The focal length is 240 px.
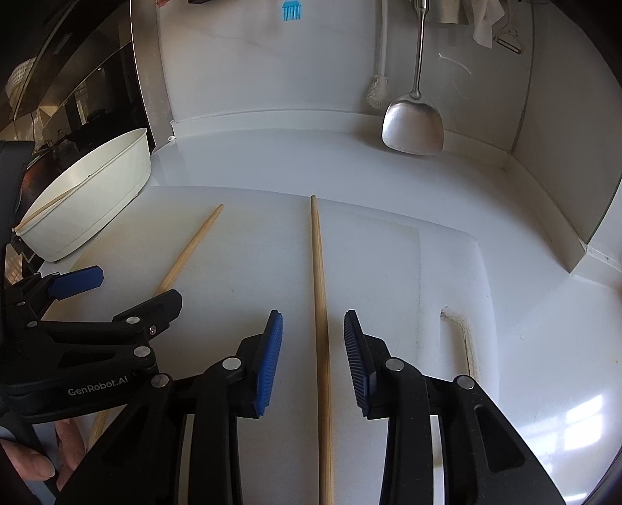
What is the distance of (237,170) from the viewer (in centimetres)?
27.9

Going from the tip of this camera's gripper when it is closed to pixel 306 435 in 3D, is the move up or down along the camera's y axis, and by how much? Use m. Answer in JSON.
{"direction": "down", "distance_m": 0.043}

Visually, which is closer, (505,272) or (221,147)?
(505,272)

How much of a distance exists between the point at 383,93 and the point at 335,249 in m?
0.321

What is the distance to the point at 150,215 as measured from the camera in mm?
213

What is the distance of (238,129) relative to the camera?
16.56 inches

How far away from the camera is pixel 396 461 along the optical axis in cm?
3.8

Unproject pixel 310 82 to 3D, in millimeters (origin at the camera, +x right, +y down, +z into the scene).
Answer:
(-5, -326, 334)

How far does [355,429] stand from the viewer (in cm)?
9.3

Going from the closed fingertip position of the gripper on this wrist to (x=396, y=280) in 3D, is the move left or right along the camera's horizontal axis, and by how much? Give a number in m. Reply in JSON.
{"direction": "right", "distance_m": 0.054}

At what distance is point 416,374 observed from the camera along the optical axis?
6.8cm

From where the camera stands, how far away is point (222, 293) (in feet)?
0.478

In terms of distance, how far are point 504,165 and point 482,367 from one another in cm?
42.2

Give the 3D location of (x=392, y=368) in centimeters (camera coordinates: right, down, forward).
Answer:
(2.6, 3.4, 7.1)

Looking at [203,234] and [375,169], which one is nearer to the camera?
[203,234]

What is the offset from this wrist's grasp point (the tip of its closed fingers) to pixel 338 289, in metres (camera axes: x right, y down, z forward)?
(0.014, -0.022, 0.017)

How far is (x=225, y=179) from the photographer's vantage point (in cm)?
26.5

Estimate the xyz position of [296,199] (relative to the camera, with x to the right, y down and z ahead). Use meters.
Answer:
(-0.015, -0.060, 0.212)

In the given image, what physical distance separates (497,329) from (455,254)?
68mm

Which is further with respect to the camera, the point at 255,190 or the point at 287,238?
the point at 255,190

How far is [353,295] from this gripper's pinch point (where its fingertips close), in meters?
0.033

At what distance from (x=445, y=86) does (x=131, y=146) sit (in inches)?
19.08

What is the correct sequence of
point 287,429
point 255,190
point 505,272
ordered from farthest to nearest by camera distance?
point 255,190 > point 505,272 > point 287,429

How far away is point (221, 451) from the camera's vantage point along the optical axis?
41 mm

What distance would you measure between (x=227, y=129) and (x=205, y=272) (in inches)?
16.16

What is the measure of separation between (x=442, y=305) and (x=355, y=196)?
0.458 ft

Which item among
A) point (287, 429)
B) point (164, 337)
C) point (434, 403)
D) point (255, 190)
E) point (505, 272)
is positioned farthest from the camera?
point (255, 190)
